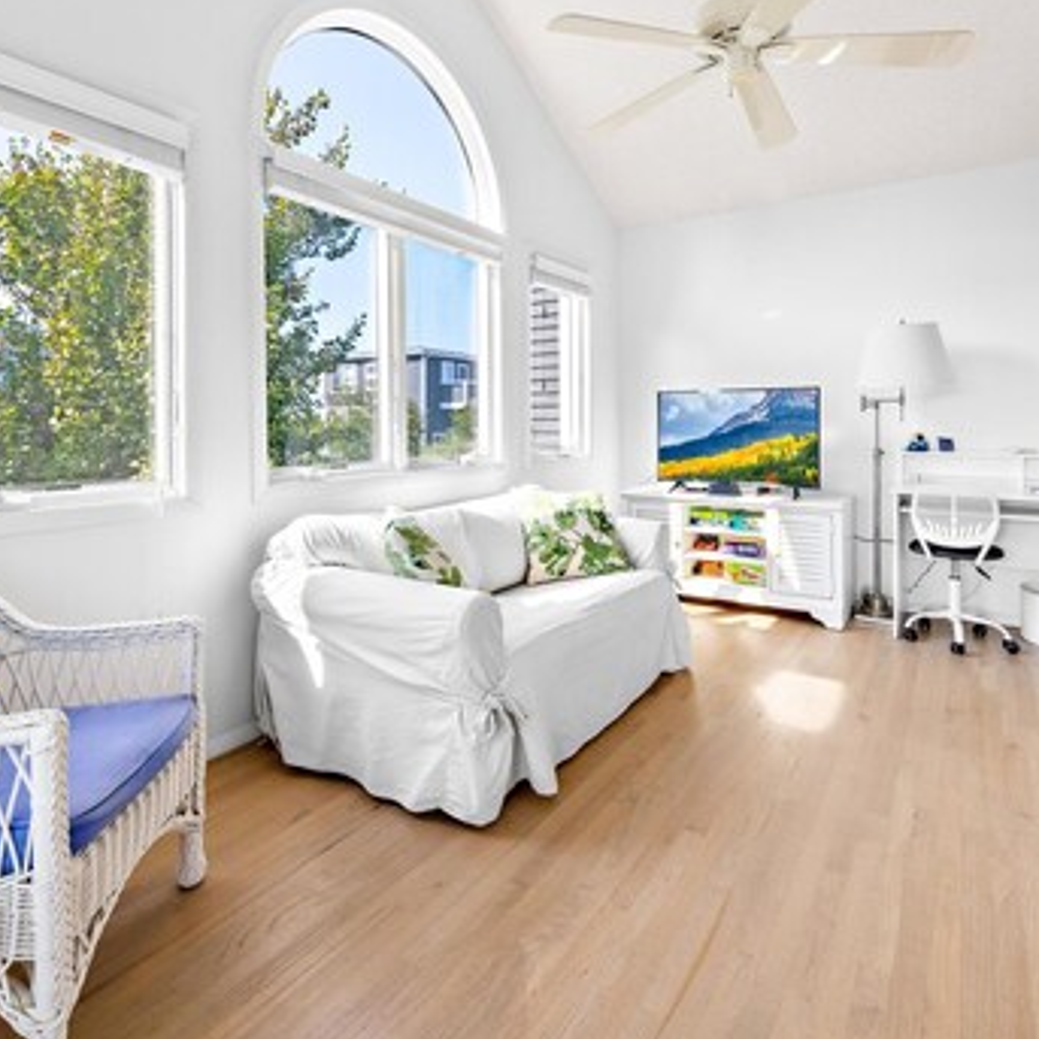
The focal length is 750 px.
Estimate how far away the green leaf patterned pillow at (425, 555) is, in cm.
270.7
